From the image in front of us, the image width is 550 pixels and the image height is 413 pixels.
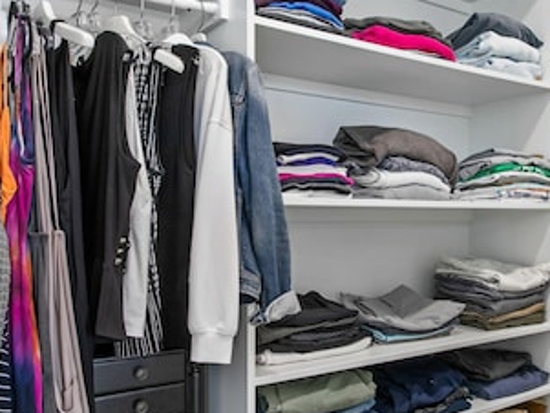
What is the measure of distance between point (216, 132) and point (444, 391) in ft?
3.41

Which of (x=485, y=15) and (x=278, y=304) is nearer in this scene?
(x=278, y=304)

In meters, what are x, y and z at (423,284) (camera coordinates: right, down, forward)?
(0.54, 0.29, 1.96)

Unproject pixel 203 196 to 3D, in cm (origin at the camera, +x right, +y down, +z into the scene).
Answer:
(-14, -2, 114)

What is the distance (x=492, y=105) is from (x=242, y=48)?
1.17 metres

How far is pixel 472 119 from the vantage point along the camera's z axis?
212cm

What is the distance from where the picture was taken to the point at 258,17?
4.30 ft

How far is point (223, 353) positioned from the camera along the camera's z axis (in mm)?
1125

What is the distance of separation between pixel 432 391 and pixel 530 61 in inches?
44.8

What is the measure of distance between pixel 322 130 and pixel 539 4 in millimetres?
904

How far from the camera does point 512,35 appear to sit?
179 cm

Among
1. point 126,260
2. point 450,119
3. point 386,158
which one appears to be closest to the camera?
point 126,260

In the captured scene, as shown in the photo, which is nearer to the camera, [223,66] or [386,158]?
[223,66]

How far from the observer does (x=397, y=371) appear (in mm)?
1695

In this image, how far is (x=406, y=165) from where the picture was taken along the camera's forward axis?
1.64 meters

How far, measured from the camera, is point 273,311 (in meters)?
1.19

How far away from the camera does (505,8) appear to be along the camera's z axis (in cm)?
199

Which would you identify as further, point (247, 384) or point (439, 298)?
point (439, 298)

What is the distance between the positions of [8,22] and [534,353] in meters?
1.82

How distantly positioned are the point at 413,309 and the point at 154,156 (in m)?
0.94

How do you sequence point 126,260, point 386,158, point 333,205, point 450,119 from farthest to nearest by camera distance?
point 450,119 > point 386,158 > point 333,205 > point 126,260

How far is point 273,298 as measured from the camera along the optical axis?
118cm

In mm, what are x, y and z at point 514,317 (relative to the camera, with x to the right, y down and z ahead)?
(785, 363, 1724)
